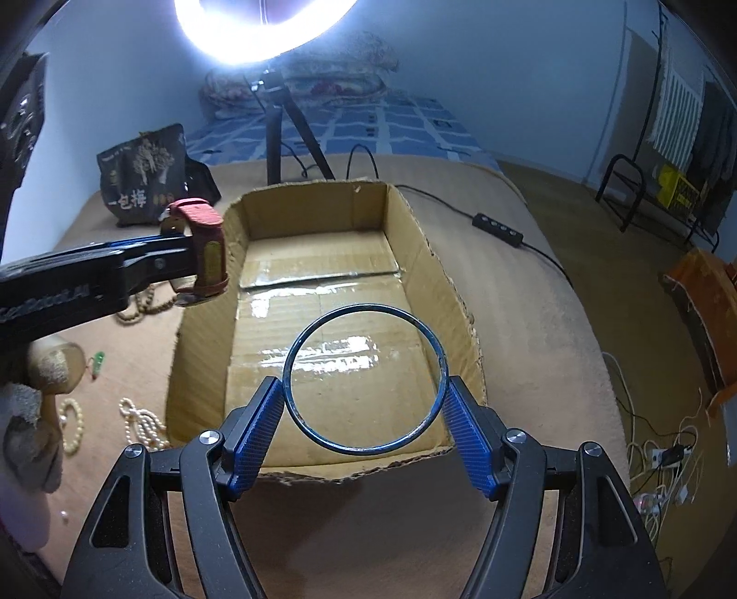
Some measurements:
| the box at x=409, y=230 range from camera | 0.24 m |
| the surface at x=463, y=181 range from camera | 0.43 m |
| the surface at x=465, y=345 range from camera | 0.16 m |
